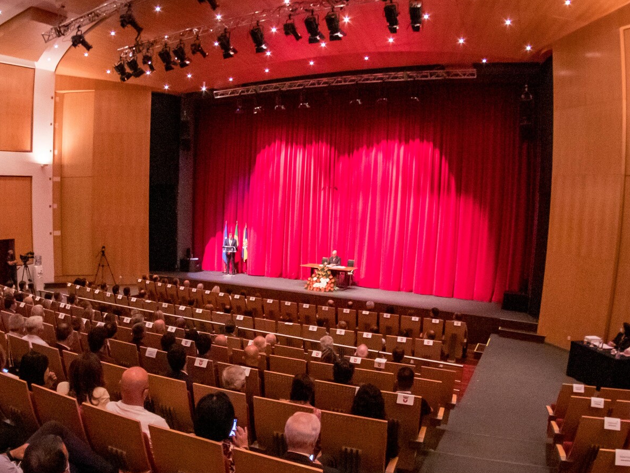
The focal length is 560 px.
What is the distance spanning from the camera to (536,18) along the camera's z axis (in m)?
10.2

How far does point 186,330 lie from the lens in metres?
6.63

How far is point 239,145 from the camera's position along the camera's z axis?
18.1 meters

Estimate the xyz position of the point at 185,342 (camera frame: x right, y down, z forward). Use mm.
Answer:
(-1419, 1162, 5837)

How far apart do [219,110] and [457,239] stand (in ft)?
28.1

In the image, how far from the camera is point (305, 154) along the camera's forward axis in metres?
17.3

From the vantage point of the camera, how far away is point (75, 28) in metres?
11.8

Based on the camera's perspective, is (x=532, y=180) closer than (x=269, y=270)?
Yes

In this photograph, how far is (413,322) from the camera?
9829 millimetres

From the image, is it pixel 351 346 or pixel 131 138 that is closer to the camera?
pixel 351 346

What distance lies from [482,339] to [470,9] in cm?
620

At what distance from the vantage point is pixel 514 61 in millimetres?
13180

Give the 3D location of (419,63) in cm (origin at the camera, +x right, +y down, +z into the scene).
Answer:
(235, -394, 1399)

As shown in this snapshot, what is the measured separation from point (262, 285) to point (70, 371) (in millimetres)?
11477

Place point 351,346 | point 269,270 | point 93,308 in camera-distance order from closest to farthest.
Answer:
point 351,346, point 93,308, point 269,270

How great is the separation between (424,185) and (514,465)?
11.1 meters

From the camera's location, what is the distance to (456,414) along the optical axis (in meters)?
6.76

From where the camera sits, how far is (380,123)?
1622 centimetres

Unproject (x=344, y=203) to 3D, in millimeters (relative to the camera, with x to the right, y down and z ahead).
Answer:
(777, -870, 16778)

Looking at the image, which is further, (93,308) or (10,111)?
(10,111)

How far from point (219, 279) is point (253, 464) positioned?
13.7m

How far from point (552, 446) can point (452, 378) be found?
1.15 metres

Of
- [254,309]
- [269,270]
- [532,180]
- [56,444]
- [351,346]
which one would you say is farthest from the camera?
[269,270]
